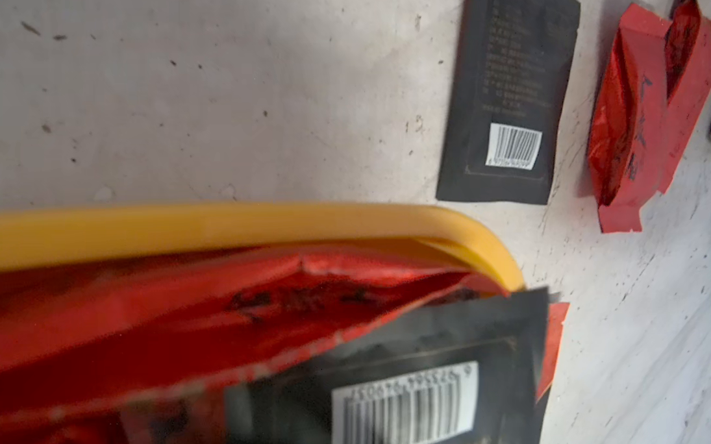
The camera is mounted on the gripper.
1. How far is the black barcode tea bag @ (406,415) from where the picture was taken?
0.088 m
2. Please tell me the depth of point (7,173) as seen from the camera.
0.092 m
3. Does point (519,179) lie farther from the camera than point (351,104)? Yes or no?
Yes
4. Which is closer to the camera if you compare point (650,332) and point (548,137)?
Point (548,137)
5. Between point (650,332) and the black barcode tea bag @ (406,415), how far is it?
0.343 m
